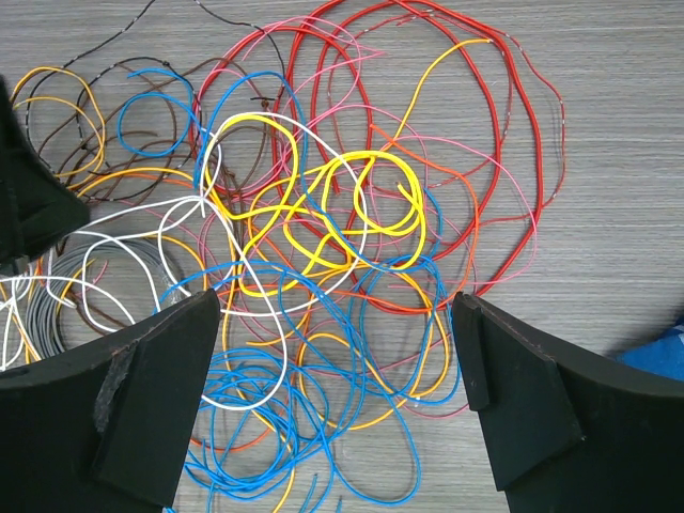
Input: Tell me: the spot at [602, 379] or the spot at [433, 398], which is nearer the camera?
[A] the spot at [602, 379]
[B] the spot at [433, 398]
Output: [A] the spot at [602, 379]
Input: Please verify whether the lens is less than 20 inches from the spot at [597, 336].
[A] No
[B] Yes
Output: [B] Yes
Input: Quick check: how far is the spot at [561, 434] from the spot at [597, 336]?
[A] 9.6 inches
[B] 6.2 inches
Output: [A] 9.6 inches
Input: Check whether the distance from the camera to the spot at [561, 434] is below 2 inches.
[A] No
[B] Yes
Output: [A] No
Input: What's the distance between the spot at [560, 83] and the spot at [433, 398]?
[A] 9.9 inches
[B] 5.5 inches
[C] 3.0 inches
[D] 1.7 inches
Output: [A] 9.9 inches
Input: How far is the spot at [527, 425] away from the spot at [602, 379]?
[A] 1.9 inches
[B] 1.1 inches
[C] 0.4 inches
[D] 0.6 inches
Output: [B] 1.1 inches
